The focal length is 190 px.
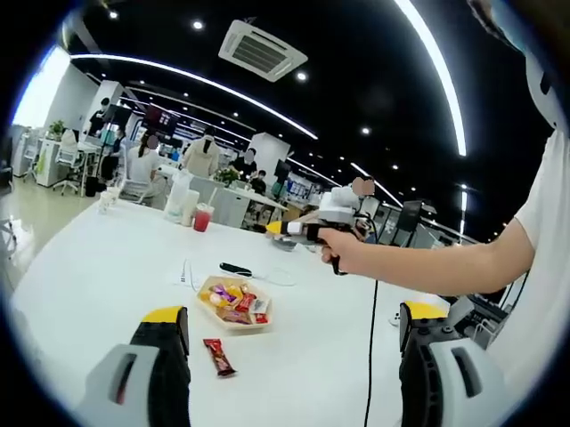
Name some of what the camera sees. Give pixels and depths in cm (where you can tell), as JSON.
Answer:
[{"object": "white table", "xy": [106, 267]}, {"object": "shallow tan container", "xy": [235, 302], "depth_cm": 45.3}]

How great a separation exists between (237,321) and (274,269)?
16.03 inches

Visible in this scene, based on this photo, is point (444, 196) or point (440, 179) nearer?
point (440, 179)

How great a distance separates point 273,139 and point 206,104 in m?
2.496

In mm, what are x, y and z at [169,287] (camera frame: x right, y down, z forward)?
(-318, 180, 396)

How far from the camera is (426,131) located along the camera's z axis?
7.886 feet

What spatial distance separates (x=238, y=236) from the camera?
3.340 feet

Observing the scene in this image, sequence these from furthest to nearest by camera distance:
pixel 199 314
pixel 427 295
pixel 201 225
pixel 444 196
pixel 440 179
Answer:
pixel 444 196
pixel 440 179
pixel 427 295
pixel 201 225
pixel 199 314

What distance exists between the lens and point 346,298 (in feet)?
2.468

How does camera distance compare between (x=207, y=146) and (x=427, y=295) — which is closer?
(x=427, y=295)

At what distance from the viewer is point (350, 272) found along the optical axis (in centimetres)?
32.0

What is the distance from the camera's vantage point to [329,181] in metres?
5.668

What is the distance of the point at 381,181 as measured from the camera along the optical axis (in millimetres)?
5381

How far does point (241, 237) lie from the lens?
103.0 cm

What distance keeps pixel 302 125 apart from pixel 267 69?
2135 millimetres

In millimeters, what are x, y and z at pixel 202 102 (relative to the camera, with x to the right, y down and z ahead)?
(-2676, -3538, 4447)

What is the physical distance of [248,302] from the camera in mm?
473

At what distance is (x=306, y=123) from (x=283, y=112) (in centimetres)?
70.0
